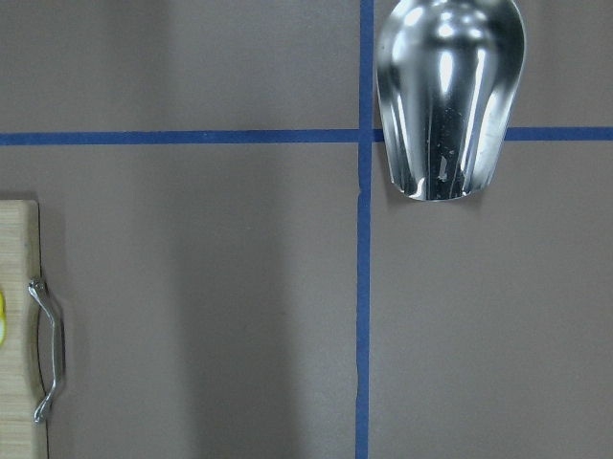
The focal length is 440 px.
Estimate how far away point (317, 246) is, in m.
0.344
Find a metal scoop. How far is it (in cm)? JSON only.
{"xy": [447, 87], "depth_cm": 30.0}
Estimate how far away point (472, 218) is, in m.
0.334
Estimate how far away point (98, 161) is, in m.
0.351
